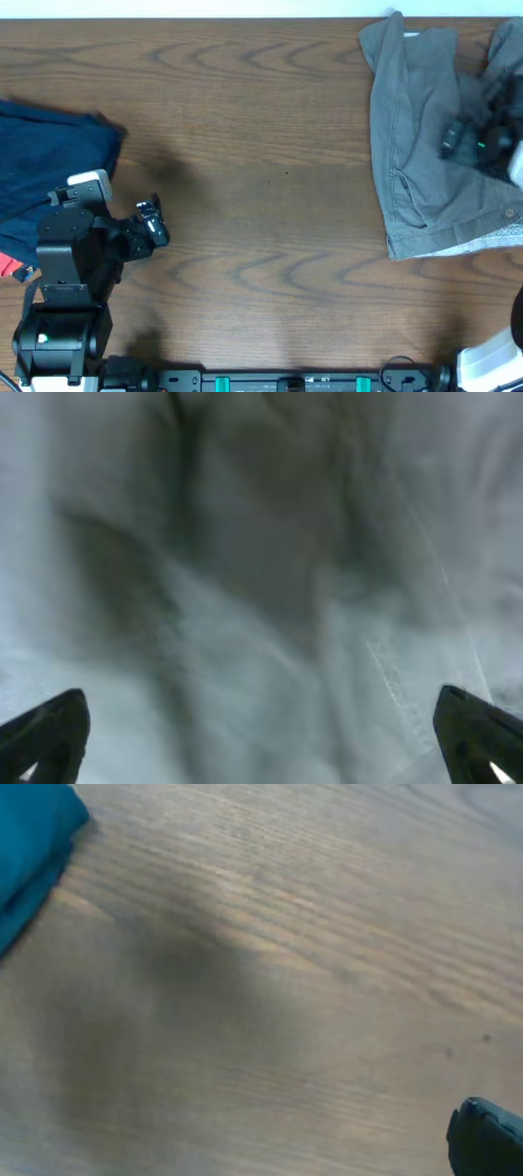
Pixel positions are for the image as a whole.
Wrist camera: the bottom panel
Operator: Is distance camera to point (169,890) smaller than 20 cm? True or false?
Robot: false
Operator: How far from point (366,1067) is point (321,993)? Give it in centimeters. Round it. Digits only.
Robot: 6
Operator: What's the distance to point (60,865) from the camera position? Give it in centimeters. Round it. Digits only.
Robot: 31
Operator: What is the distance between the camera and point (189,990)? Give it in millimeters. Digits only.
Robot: 327
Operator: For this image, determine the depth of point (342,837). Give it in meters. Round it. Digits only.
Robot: 0.42
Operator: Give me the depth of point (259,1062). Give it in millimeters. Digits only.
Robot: 324
